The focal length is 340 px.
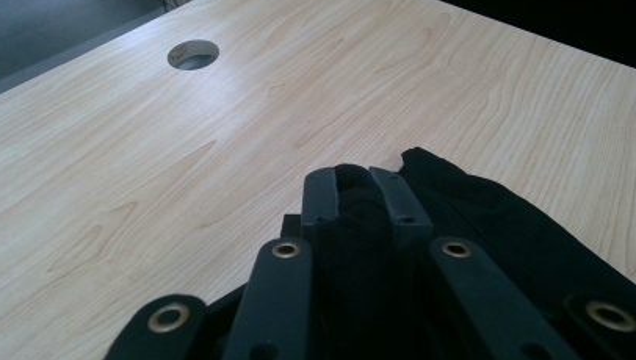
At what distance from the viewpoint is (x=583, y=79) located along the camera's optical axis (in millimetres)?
314

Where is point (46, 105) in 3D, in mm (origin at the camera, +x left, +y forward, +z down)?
(232, 287, -64)

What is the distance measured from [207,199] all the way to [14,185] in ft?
0.458

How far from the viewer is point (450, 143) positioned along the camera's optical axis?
0.266 m

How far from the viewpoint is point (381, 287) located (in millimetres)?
76

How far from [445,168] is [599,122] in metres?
0.168

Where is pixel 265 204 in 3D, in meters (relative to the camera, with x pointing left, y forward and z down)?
(0.036, 0.232, 0.017)

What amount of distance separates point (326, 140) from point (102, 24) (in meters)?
1.583

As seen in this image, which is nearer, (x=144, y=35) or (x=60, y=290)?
(x=60, y=290)

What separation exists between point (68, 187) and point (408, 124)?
0.849 feet

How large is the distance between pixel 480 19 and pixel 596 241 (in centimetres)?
26.6

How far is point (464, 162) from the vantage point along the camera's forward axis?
0.838ft

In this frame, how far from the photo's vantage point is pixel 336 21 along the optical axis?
0.366m

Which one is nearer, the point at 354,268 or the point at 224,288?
the point at 354,268

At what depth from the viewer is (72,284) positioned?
19.9 cm

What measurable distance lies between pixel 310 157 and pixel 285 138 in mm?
27

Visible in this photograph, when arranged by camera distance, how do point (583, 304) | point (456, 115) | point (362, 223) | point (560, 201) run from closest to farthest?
1. point (583, 304)
2. point (362, 223)
3. point (560, 201)
4. point (456, 115)

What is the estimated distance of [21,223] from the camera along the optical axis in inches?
8.75

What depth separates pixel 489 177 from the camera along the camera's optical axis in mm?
247

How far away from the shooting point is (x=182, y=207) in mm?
230

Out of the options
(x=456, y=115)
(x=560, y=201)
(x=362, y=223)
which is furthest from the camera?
(x=456, y=115)

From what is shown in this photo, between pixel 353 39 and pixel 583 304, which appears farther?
pixel 353 39

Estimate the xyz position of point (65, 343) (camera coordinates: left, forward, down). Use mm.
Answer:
(135, 181, 88)
